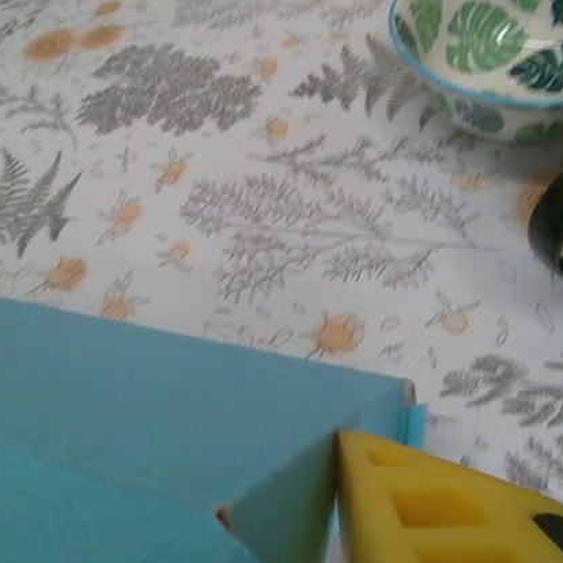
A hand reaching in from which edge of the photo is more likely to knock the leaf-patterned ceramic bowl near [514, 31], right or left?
right

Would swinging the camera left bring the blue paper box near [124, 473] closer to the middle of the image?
yes

